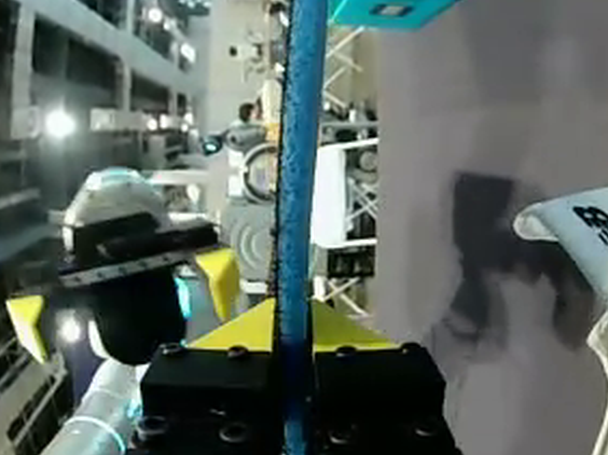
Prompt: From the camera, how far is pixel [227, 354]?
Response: That's 0.08 m.

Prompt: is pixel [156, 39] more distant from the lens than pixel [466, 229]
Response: Yes

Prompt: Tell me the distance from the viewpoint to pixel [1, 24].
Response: Pixel [1, 24] sits about 4.88 m away.

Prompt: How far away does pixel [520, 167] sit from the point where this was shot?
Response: Approximately 0.41 m.

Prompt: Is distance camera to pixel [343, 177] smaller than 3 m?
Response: Yes

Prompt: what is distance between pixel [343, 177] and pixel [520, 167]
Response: roughly 1.52 m

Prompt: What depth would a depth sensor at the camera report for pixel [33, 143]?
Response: Estimated at 6.06 m.

